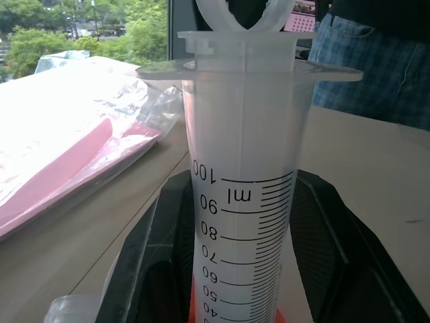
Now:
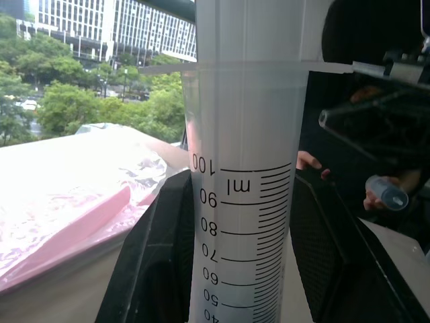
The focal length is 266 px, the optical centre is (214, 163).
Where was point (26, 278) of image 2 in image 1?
[6, 230]
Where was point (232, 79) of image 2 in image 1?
moved
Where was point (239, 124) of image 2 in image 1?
moved
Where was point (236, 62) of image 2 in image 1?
moved
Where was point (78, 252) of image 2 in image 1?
[63, 195]
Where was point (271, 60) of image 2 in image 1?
moved
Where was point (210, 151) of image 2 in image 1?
moved
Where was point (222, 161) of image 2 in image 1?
moved
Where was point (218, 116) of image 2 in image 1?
moved
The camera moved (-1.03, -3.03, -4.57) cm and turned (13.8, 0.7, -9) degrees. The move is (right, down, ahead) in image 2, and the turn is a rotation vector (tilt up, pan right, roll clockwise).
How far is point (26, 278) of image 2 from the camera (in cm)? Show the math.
In image 1: (6, 230)
Lens distortion: small
Without the rotation = (6, 230) rotated by (-13.8, -0.7, 9) degrees = (-30, 266)
Parallax in x = -30 - 26 = -56 px
Pixels from centre = -30 - 214 = -244 px
Depth = (focal length * move right - pixels from centre * move ahead) / parallax = (266 * (-1.03) - (-244) * (-4.57)) / (-56) = (-273.98 - 1115.08) / (-56) = -1389.06 / (-56) = 24.8 cm
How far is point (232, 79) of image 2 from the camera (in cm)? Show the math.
In image 1: it moved, so can't triangulate
Depth: about 6.6 cm
